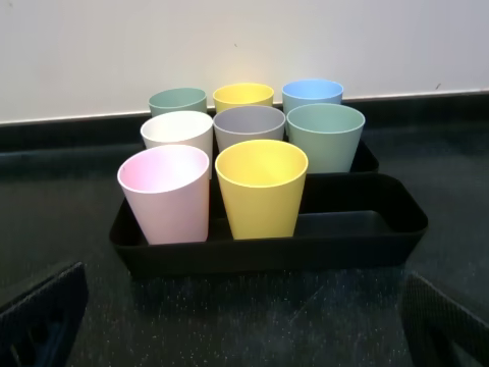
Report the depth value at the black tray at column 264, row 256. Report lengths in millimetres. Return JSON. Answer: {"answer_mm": 272}
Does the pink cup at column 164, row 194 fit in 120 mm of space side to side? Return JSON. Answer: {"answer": true}
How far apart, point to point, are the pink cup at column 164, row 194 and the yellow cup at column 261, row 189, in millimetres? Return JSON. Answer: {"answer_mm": 70}
